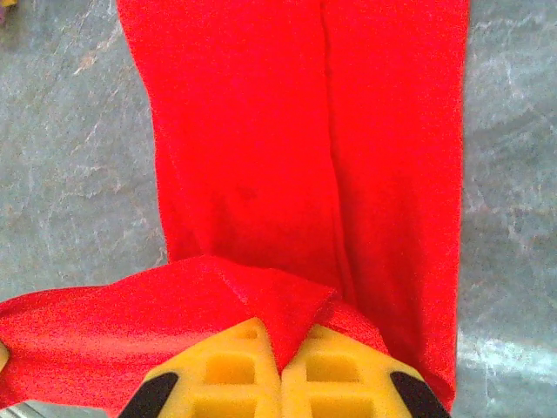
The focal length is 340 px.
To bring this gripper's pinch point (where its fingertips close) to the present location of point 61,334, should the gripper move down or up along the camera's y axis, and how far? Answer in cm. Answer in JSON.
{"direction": "down", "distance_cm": 2.1}

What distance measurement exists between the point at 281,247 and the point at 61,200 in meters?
0.255

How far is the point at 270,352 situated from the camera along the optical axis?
7.1cm

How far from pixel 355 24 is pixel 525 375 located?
0.162 meters

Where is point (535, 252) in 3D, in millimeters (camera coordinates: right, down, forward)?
(97, 18, 129)

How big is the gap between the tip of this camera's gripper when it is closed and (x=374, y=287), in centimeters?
8.1

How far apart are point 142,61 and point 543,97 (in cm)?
19.9

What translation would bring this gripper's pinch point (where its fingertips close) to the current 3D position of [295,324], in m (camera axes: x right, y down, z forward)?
(0.003, -0.006, -0.010)

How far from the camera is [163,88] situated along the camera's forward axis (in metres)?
0.198

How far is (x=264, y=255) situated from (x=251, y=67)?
99mm

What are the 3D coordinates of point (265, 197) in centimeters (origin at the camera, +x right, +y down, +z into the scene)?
(-0.9, -0.5, 18.3)

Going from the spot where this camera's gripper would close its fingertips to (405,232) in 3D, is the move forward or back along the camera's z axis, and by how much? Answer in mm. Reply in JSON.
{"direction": "forward", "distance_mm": 57}

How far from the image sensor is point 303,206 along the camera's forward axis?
173 mm

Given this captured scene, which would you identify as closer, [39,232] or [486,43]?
[486,43]

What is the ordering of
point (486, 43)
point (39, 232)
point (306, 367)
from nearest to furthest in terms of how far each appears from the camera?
point (306, 367)
point (486, 43)
point (39, 232)

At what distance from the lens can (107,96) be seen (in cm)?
25.9

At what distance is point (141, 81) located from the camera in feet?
0.771

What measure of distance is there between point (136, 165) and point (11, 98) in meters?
0.209

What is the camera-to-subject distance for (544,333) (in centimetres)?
13.1

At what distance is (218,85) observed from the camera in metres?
0.183

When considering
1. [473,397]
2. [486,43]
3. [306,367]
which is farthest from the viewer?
[473,397]

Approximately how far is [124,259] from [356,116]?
222 millimetres

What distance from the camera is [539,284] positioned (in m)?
0.130

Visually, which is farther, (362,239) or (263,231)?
(263,231)

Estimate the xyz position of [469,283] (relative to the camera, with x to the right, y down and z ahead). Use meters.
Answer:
(0.079, 0.033, 0.143)

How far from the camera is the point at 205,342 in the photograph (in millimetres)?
75

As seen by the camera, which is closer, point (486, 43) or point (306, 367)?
point (306, 367)
